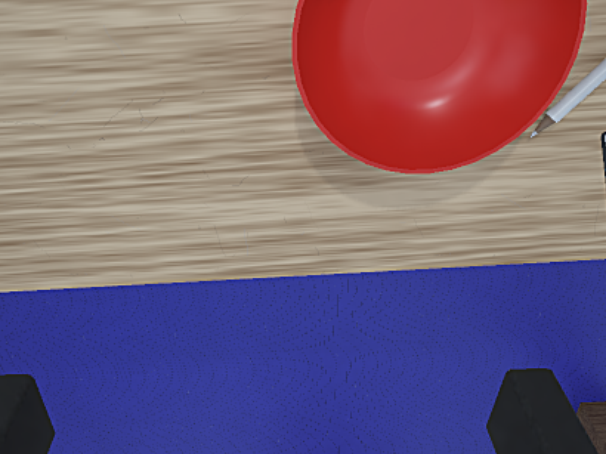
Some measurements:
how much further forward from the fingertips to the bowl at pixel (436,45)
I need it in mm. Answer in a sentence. The bowl is 275 mm ahead.
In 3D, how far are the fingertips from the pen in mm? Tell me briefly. Around 350 mm to the pen.
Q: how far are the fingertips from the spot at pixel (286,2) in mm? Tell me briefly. My estimate: 281 mm.
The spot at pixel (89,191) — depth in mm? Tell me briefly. Maybe 397 mm.
